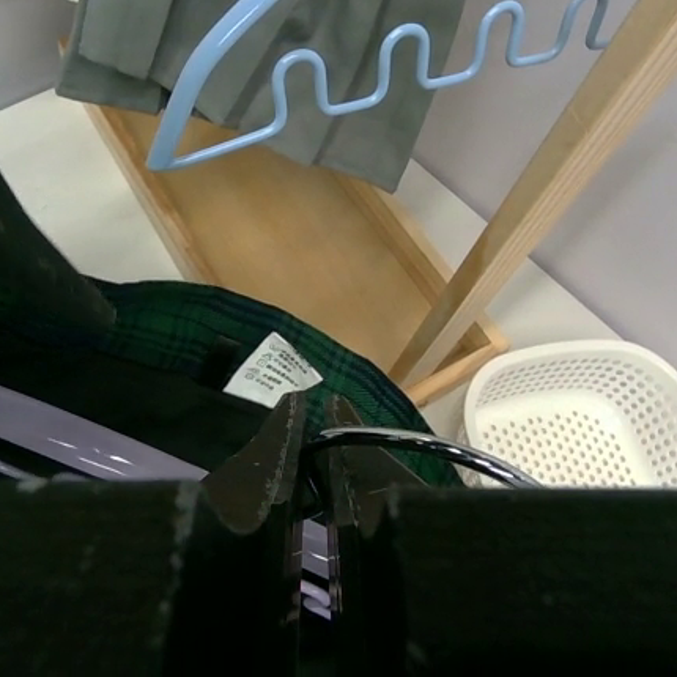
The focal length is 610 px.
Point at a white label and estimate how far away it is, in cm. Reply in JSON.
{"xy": [274, 370], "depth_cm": 25.1}
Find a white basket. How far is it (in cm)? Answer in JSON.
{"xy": [580, 413], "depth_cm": 61.9}
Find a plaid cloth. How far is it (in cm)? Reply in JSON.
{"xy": [214, 314], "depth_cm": 25.6}
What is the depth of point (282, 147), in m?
0.481
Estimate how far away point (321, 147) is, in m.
0.494
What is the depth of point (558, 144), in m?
0.292
